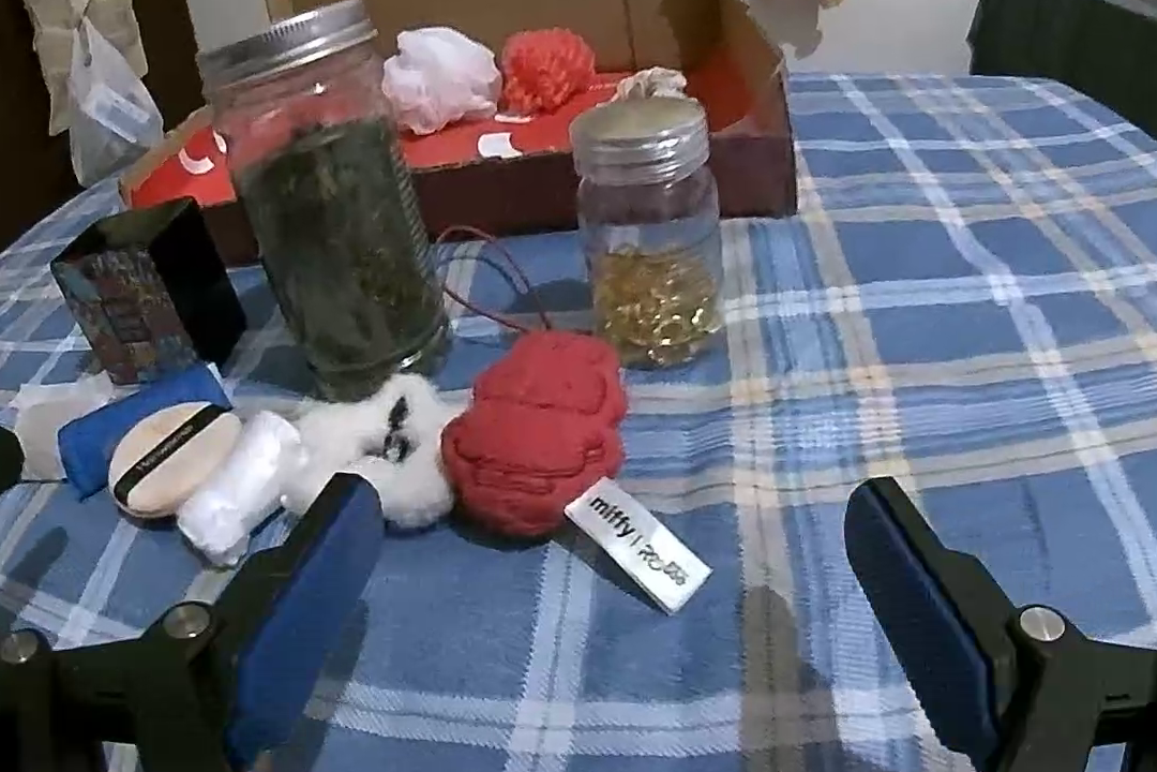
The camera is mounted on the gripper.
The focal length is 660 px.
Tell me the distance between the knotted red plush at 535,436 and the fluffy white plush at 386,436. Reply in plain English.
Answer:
The direct distance between the knotted red plush at 535,436 and the fluffy white plush at 386,436 works out to 6.3 centimeters.
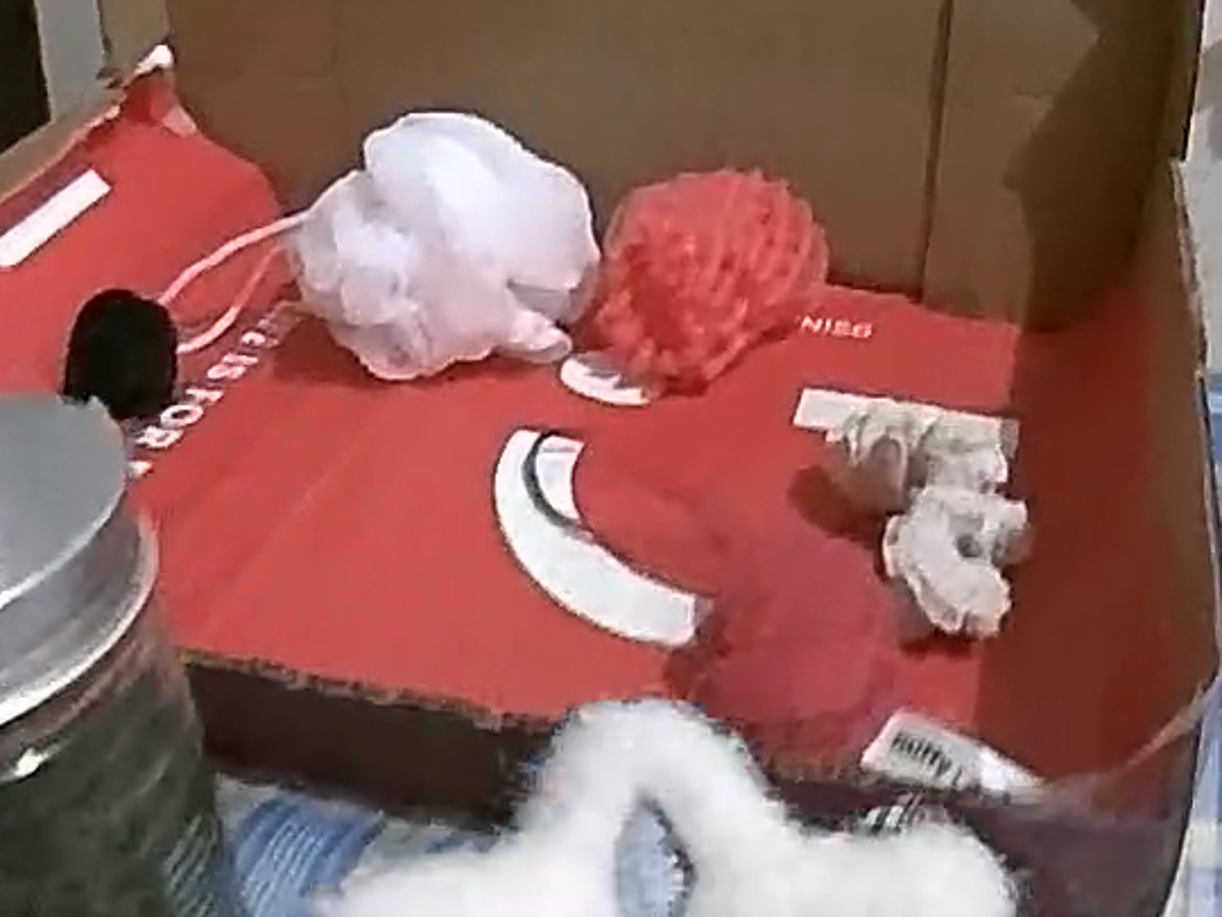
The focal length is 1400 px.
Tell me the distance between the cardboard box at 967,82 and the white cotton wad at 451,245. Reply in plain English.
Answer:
The direct distance between the cardboard box at 967,82 and the white cotton wad at 451,245 works out to 16.7 centimeters.
